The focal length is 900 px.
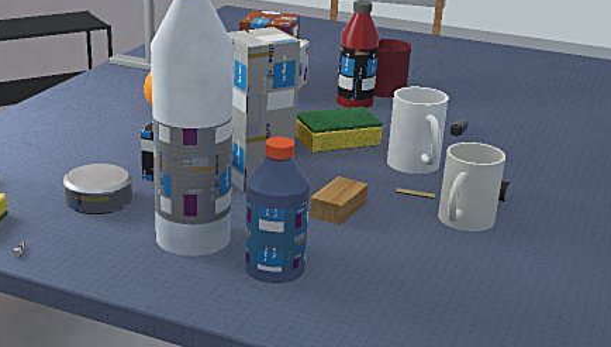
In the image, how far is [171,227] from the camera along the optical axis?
1007mm

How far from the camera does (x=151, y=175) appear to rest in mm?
1190

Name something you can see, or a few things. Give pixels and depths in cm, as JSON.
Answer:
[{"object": "bottle", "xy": [276, 216], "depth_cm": 93.7}, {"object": "block", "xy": [338, 201], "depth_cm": 110.5}, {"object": "mug", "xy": [470, 186], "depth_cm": 108.6}]

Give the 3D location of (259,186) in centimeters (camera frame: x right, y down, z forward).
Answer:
(-4.8, 1.4, 93.4)

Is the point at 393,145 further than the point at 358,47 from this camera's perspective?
No

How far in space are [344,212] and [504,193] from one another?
0.731 ft

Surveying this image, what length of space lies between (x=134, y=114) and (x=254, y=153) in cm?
33.6

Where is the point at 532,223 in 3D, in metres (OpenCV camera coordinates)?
(0.284, 0.063, 1.138)

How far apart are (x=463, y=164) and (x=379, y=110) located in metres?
0.425

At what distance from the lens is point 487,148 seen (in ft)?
3.709

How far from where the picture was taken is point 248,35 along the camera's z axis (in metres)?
1.140

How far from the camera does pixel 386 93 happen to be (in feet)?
5.076

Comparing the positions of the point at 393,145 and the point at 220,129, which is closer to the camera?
the point at 220,129

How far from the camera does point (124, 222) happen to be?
108.2 cm

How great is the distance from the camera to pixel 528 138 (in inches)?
55.29

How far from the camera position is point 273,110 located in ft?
3.776

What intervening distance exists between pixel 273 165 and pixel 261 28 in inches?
11.80

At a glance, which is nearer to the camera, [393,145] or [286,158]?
[286,158]
